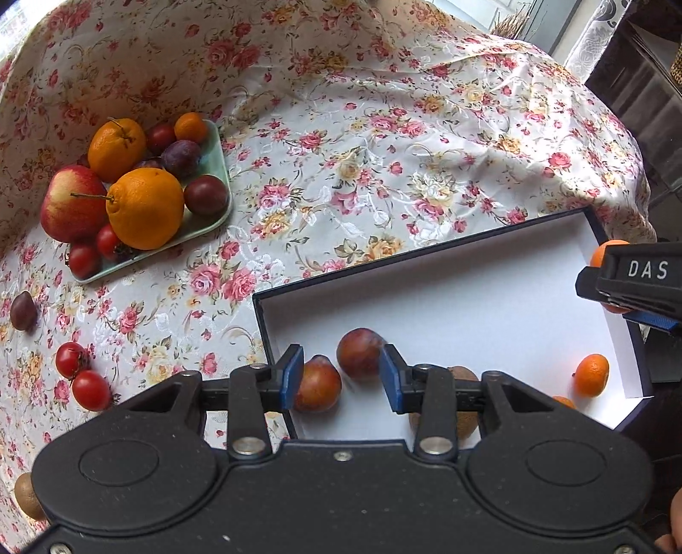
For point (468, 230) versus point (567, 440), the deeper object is point (468, 230).
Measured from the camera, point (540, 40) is 67.0 cm away.
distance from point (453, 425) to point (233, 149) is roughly 30.9 cm
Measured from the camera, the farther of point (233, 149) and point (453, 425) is point (233, 149).
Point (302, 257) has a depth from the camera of 24.9 cm.
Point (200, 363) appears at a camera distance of 21.8 cm.
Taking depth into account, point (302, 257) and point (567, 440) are 22.1 cm apart.
